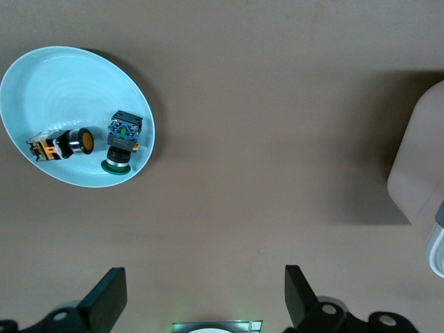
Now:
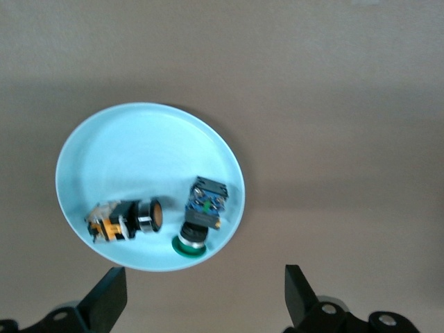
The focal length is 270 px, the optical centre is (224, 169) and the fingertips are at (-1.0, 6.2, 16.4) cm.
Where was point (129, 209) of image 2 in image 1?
[63, 135]
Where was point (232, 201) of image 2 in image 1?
[148, 131]
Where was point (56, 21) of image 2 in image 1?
out of view
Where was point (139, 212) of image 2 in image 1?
[70, 137]
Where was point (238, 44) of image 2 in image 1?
out of view
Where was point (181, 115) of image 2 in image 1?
[98, 59]
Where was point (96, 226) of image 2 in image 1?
[37, 147]
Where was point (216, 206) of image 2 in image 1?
[131, 132]
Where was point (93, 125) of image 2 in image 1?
[24, 65]
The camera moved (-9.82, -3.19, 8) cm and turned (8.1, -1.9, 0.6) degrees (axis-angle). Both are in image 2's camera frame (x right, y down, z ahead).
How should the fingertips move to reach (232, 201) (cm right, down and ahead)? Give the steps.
Match in image 1: (148, 131)
Lens distortion: small
Corrected for the turn = (148, 131) rotated by (-8.1, 1.9, -0.6) degrees = (158, 170)
Shift in x = 158 - 232 = -74 px
Pixels from centre = 158 - 224 = -66 px
Depth = (focal length · move right - pixels from centre · move ahead) / shift = (270 · (-9.82) - (-66) · 8) / (-74) = (-2651.4 - (-528)) / (-74) = -2123.4 / (-74) = 28.7 cm
Right of the camera = (x - centre x) · depth / focal length = (232 - 224) · 28.7 / 270 = 0.9 cm
Down from the camera = (y - centre y) · depth / focal length = (201 - 169) · 28.7 / 270 = 3.4 cm
From the fingertips = (right, down, depth) - fingertips = (0.9, 3.4, 28.7) - (-1.0, 6.2, 16.4) = (1.9, -2.8, 12.3) cm
Is that point where the fingertips would close? no
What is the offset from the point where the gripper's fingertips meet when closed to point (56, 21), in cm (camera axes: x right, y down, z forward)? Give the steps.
Match in image 1: out of view, so can't triangulate
Depth by eye ≈ 22.6 cm
Right of the camera ≈ -14.2 cm
Down from the camera ≈ -12.5 cm
From the fingertips = (right, down, depth) - fingertips = (-14.2, -12.5, 22.6) - (-1.0, 6.2, 16.4) = (-13.2, -18.7, 6.2) cm
Is that point where the fingertips would close? no
